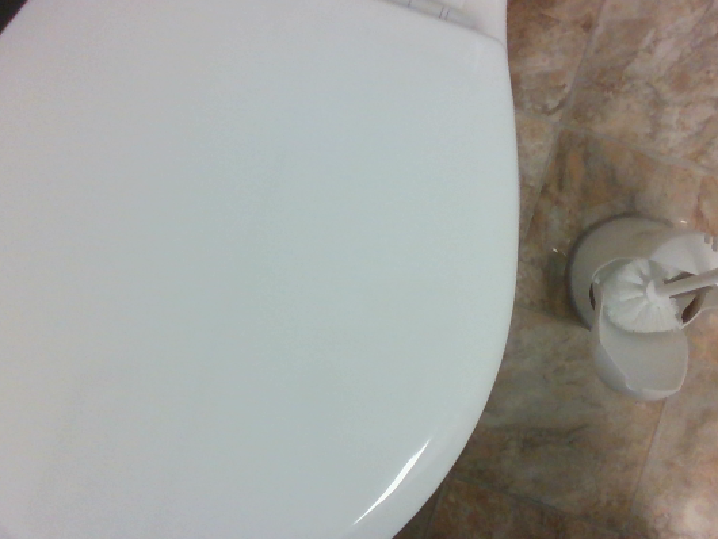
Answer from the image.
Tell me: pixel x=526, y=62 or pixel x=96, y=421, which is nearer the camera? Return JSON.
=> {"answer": "pixel x=96, y=421"}
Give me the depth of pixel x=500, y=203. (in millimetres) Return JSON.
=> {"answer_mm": 438}
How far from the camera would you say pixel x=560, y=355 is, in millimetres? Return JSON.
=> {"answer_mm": 919}
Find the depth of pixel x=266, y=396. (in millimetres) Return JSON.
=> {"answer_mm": 430}
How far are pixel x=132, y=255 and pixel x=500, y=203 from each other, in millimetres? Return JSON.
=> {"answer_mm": 199}
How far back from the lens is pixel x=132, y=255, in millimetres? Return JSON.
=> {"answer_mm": 443}
